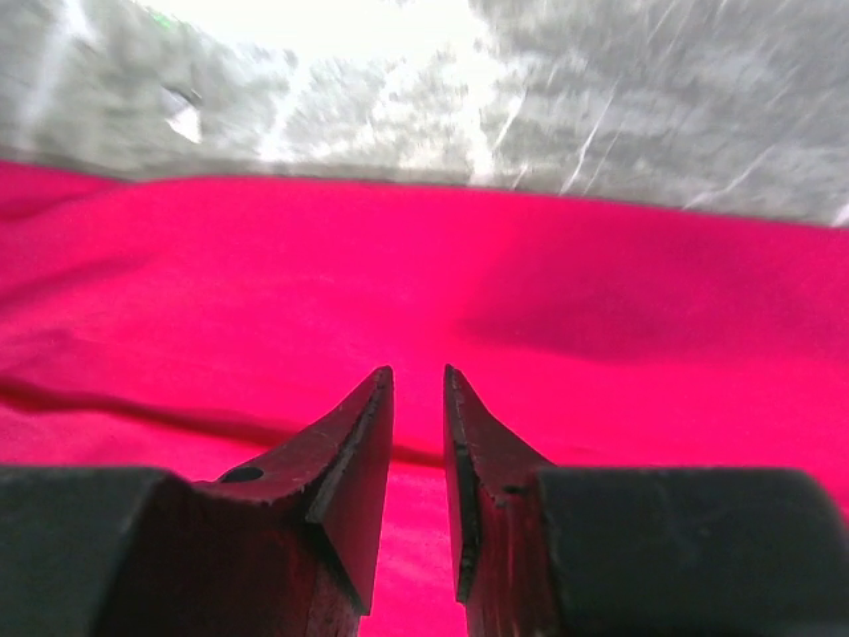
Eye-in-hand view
How far off are the gripper fingertips from the red cloth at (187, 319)?
Answer: 9.4 centimeters
